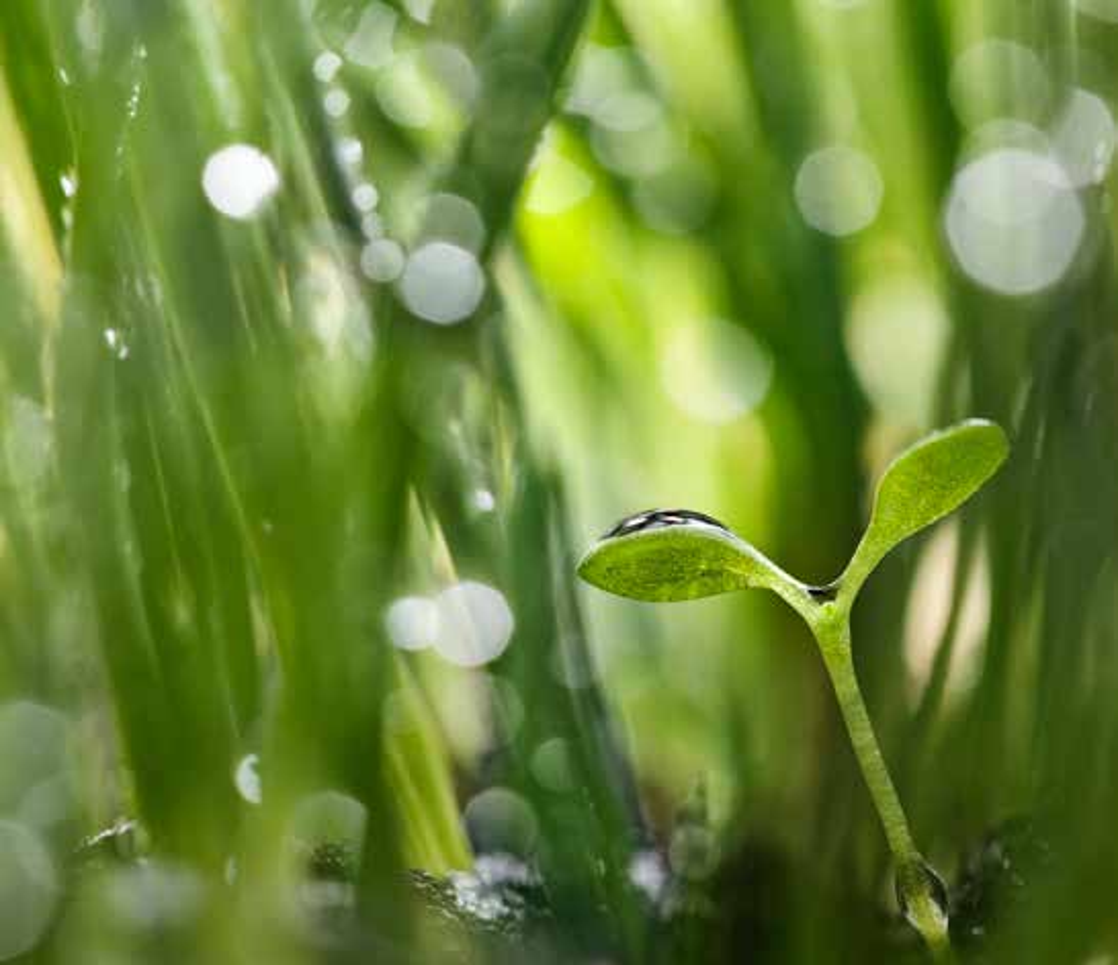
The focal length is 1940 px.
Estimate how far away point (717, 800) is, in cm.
10.8
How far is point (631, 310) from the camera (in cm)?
11.9
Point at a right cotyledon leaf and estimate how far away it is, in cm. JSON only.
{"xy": [926, 488], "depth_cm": 8.9}
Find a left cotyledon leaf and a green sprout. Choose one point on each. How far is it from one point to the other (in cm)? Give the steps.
Left cotyledon leaf: at (674, 558), depth ~ 9.1 cm
Green sprout: at (734, 564), depth ~ 9.2 cm
Difference across the image ~ 0.3 cm
Depth difference = 9.2 - 9.1 = 0.1 cm
Straight-line distance = sqrt(difference across the image**2 + depth difference**2) = sqrt(0.3**2 + 0.1**2) = 0.3 cm
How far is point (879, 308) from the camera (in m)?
0.12
